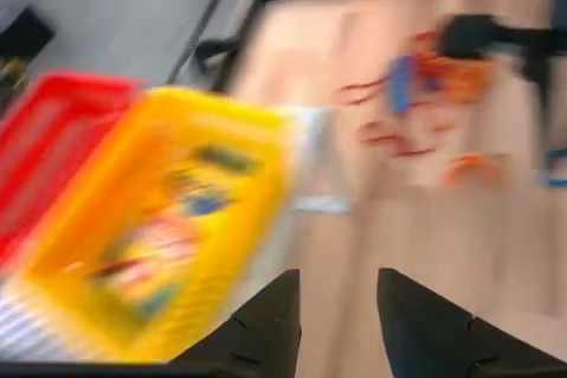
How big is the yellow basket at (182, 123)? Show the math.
Actual span ~ 15.5 cm
Edges: (86, 344), (224, 99)
Span in pixels = sqrt((224 - 86)**2 + (344 - 99)**2) = 281 px
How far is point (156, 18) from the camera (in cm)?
244.0
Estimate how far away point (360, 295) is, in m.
0.350
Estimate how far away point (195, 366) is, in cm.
3.5
